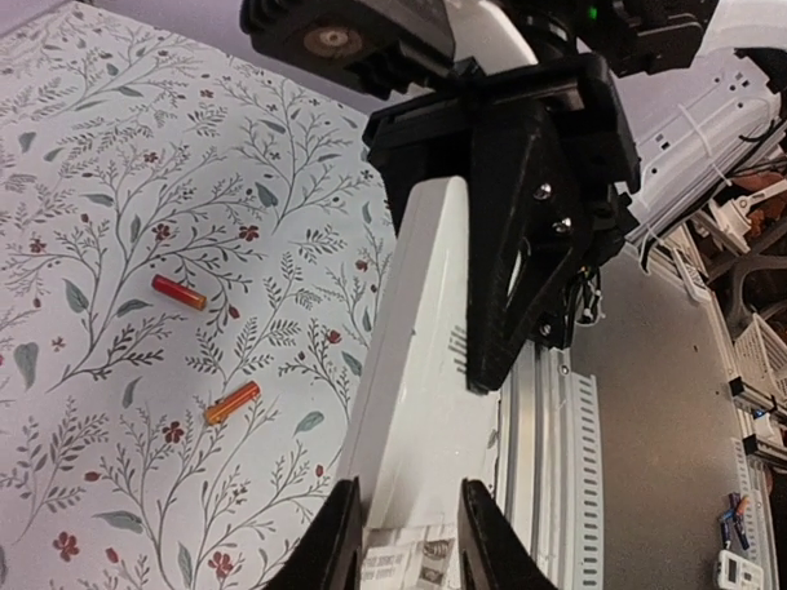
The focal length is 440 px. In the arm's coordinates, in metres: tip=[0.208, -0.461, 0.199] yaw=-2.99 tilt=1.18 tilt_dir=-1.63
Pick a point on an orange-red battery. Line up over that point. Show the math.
Orange-red battery: at (162, 285)
Spot straight below the gripper: (396, 506)
Gap right in the picture: about -0.109 m
Gap up in the picture: about 0.156 m
Picture right, in the arm's axes = (cos(yaw), sin(yaw)) = (cos(-2.99), sin(-2.99)) = (-0.989, -0.151)
Picture up, in the arm's axes = (-sin(yaw), cos(yaw)) = (0.151, -0.989)
Move = gap right * picture right + gap up * picture up = -0.109 * (-0.989, -0.151) + 0.156 * (0.151, -0.989) = (0.131, -0.138) m
New position = tip + move = (0.208, -0.461) + (0.131, -0.138) = (0.339, -0.599) m
Length of the move = sqrt(0.131^2 + (-0.138)^2) = 0.190 m
Lined up before the move (within 0.02 m)? 0.190 >= 0.02, so no
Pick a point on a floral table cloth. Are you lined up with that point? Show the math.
Floral table cloth: at (159, 156)
Spot straight below the gripper: (396, 506)
Gap right in the picture: about -0.167 m
Gap up in the picture: about 0.293 m
Picture right, in the arm's axes = (cos(yaw), sin(yaw)) = (cos(-2.99), sin(-2.99)) = (-0.989, -0.151)
Picture up, in the arm's axes = (-sin(yaw), cos(yaw)) = (0.151, -0.989)
Move = gap right * picture right + gap up * picture up = -0.167 * (-0.989, -0.151) + 0.293 * (0.151, -0.989) = (0.209, -0.265) m
New position = tip + move = (0.208, -0.461) + (0.209, -0.265) = (0.417, -0.726) m
Length of the move = sqrt(0.209^2 + (-0.265)^2) = 0.337 m
Lined up (within 0.02 m)? 0.337 >= 0.02, so no
